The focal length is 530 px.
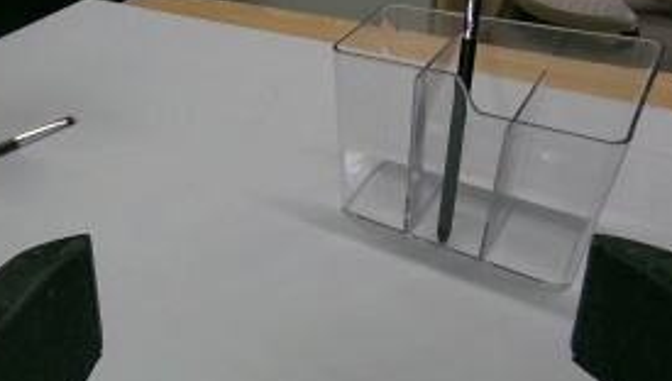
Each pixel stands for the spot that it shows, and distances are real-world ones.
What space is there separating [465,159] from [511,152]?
21 millimetres

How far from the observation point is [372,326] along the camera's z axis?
0.817 ft

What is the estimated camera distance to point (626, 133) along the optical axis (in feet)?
0.741

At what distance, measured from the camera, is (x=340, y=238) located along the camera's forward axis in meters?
0.297

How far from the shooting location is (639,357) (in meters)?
0.085

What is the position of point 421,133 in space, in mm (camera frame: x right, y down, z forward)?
(38, -26, 249)

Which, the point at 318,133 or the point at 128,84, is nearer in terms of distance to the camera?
the point at 318,133

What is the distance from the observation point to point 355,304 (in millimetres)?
260

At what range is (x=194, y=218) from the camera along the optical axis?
0.314 m

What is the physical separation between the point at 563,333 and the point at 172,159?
0.857 ft

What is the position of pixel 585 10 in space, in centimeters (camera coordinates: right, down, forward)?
(77.4, -55.9, 176.9)

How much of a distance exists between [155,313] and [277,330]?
64 millimetres

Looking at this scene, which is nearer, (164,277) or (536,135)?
(536,135)

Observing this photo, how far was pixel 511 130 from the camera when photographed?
224 mm

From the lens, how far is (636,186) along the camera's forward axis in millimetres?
319

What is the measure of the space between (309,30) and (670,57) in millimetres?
1540

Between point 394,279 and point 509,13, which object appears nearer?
point 394,279

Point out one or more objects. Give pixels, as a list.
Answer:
- clear plastic organizer (492, 137)
